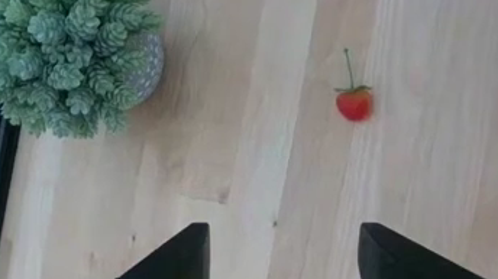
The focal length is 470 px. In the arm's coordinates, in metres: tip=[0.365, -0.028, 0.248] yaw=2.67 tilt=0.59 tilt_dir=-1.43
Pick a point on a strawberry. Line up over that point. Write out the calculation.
Strawberry: pixel (355, 97)
Where the gripper would land: (383, 231)
Gap right in the image ≈ -0.016 m
Gap up in the image ≈ 0.101 m
Image right, in the arm's axes = (cos(yaw), sin(yaw)) = (cos(2.67), sin(2.67)) = (-0.891, 0.454)
Image up, in the arm's axes = (-sin(yaw), cos(yaw)) = (-0.454, -0.891)
Move = gap right · image right + gap up · image up = -0.016 · (-0.891, 0.454) + 0.101 · (-0.454, -0.891) = (-0.032, -0.097) m
Target = tip + move = (0.365, -0.028) + (-0.032, -0.097) = (0.333, -0.125) m
Distance to move = √((-0.032)² + (-0.097)²) = 0.102 m
Lined up before the move (within 0.02 m)? 0.102 ≥ 0.02, so no
